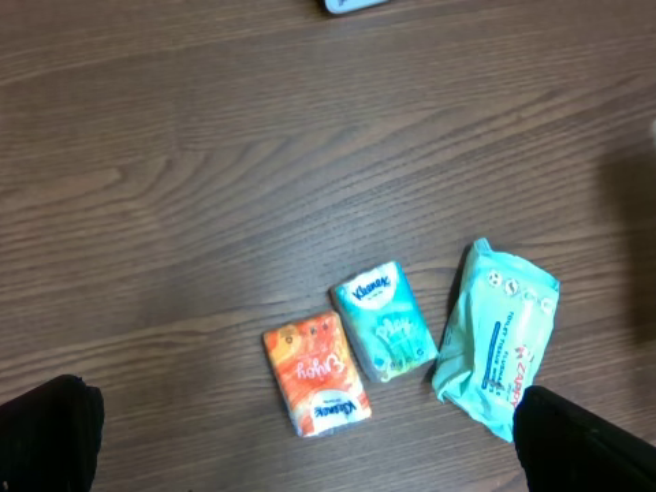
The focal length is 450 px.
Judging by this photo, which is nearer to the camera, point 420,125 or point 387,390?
point 387,390

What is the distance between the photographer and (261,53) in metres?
0.354

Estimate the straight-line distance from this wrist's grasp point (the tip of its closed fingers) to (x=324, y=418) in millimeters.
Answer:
210

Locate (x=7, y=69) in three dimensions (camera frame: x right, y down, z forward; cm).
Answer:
(-24.4, -13.5, 32.3)

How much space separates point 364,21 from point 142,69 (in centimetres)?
18.4

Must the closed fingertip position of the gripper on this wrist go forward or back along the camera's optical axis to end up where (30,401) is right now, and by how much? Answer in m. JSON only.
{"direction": "back", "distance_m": 0.020}

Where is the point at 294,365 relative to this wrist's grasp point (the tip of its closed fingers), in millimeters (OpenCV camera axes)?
(-17, 45, 196)

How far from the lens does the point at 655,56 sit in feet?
1.329

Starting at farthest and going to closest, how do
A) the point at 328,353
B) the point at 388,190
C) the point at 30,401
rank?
the point at 388,190, the point at 328,353, the point at 30,401

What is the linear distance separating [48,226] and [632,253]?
45.4 centimetres

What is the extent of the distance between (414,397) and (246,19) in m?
0.323

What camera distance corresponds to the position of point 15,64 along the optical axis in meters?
0.324

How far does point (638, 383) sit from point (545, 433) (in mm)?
342

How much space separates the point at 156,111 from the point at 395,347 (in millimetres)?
249

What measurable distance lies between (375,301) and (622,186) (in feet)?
0.796

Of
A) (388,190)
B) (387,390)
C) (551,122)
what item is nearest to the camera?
(387,390)

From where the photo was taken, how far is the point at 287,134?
1.136ft

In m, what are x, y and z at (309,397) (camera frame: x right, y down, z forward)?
(-0.012, 0.099, 0.289)

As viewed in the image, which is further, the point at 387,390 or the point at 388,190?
the point at 388,190

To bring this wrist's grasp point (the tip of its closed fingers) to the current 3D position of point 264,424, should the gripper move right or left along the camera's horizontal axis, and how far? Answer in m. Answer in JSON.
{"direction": "left", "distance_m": 0.039}

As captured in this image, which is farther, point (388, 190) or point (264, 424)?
point (388, 190)

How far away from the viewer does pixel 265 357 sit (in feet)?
1.041

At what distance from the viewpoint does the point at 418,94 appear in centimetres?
36.7

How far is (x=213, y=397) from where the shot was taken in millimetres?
308

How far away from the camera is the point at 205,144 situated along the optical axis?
1.101ft

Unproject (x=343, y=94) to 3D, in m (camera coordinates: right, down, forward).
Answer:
(0.012, -0.121, 0.358)

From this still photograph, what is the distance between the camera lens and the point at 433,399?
33.0 cm
